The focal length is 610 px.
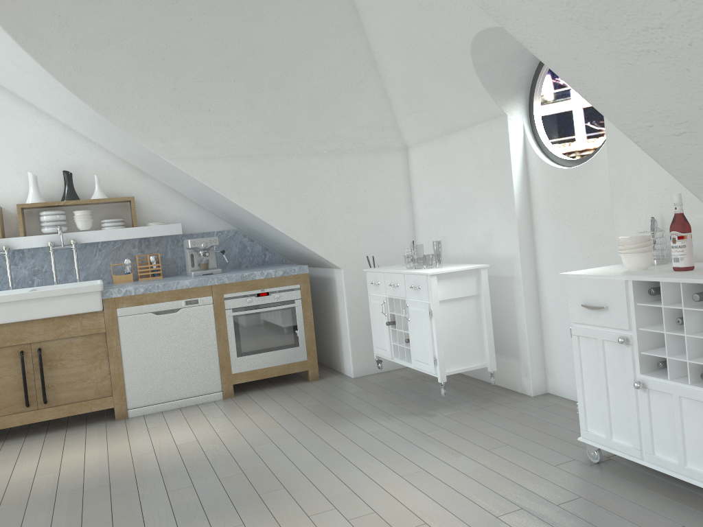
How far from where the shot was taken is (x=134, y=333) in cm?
452

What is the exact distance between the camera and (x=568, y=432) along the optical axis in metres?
3.33

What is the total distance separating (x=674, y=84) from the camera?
1.23 metres

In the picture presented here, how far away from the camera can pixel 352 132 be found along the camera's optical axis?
16.0 feet

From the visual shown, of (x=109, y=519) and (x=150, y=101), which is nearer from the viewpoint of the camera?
(x=109, y=519)

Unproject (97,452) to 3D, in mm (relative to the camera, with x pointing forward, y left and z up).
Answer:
(3786, 1582, -1290)

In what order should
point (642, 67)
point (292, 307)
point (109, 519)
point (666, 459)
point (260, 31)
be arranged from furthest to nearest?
point (292, 307), point (260, 31), point (109, 519), point (666, 459), point (642, 67)

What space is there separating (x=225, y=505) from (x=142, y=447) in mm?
1188

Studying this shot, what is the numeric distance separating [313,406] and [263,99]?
7.33 feet

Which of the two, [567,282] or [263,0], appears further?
[263,0]

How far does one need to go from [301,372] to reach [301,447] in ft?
6.32

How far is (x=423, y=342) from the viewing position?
395 cm

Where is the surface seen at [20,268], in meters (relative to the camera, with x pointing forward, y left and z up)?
(5.05, 2.75, -0.19)

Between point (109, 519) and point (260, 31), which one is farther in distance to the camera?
point (260, 31)

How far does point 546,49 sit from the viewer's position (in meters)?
1.33

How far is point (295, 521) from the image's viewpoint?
2618 mm

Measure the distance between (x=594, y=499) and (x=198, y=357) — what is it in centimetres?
308

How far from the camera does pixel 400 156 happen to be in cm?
523

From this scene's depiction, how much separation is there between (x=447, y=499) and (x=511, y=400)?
1.47 metres

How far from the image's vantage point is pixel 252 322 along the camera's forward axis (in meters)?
4.87

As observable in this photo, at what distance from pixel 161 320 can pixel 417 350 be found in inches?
76.9

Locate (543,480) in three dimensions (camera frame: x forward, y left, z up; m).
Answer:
(2.77, -0.87, -1.07)

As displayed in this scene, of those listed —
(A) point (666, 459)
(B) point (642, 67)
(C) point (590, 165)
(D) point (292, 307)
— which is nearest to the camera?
(B) point (642, 67)
